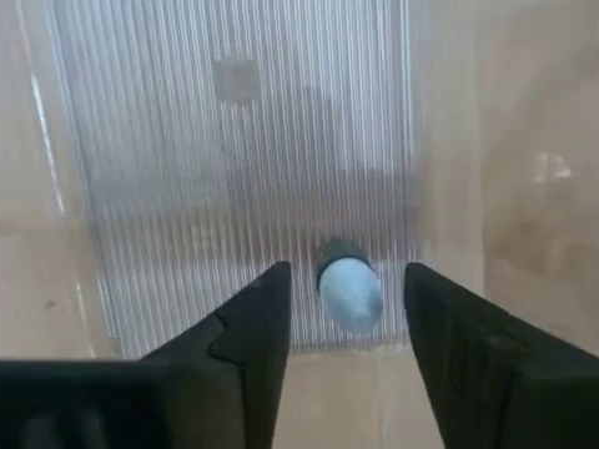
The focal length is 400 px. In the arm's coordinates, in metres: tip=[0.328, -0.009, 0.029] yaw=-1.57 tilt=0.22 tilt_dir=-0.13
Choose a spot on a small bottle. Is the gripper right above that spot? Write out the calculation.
Small bottle: at (348, 282)
Where the gripper would land: (349, 293)
Offset right in the image ≈ -0.002 m
Offset up in the image ≈ 0.008 m
Image right, in the arm's axes = (cos(yaw), sin(yaw)) = (cos(-1.57), sin(-1.57)) = (0.001, -1.000)
Image up, in the arm's axes = (-sin(yaw), cos(yaw)) = (1.000, 0.001)
Move = offset right · image right + offset up · image up = -0.002 · (0.001, -1.000) + 0.008 · (1.000, 0.001) = (0.008, 0.002) m
Goal = tip + move = (0.328, -0.009) + (0.008, 0.002) = (0.336, -0.007) m
Distance to move = √(0.008² + 0.002²) = 0.008 m
Lined up (within 0.02 m)? 0.008 < 0.02, so yes
